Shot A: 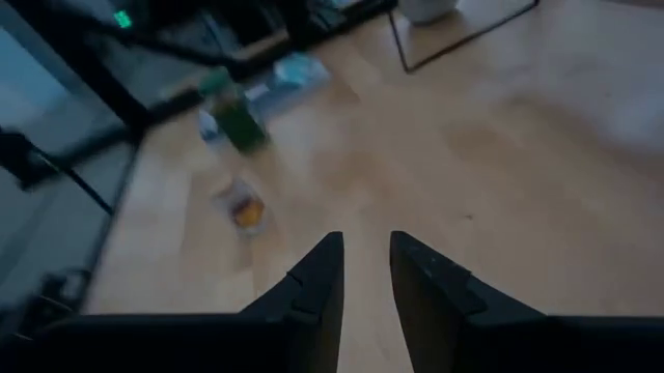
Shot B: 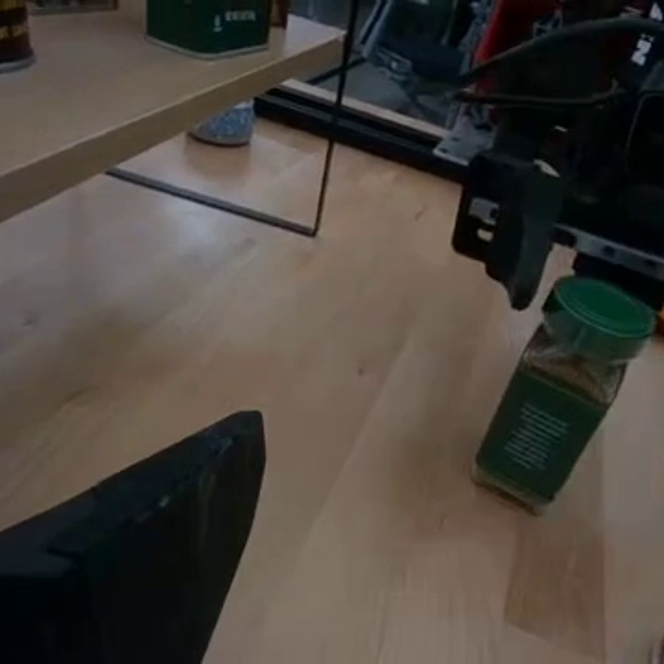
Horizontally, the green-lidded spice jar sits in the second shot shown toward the right.
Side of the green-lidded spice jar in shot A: left.
